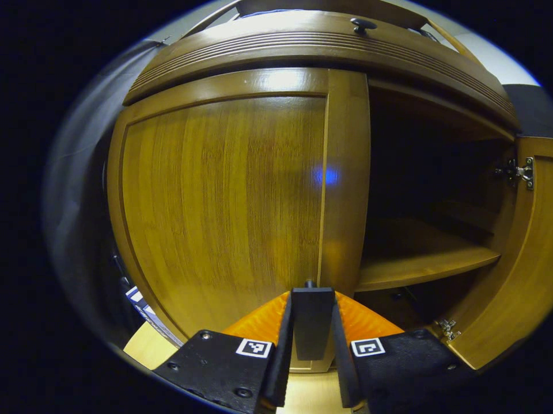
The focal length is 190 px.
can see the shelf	yes
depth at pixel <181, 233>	14.3 centimetres
